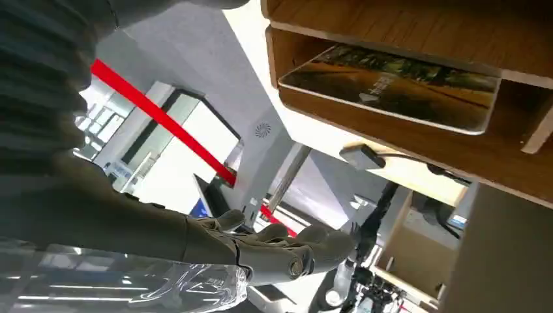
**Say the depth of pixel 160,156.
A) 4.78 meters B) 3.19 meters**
B

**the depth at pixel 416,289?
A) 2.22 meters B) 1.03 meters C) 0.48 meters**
A

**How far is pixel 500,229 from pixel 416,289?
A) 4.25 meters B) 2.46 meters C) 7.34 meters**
B

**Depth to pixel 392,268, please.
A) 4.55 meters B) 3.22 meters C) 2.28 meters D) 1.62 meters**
C

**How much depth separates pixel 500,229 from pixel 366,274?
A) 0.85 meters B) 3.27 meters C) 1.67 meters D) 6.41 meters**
C

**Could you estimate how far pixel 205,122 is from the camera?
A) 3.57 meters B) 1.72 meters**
A

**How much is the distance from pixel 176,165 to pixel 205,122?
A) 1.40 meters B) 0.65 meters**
B

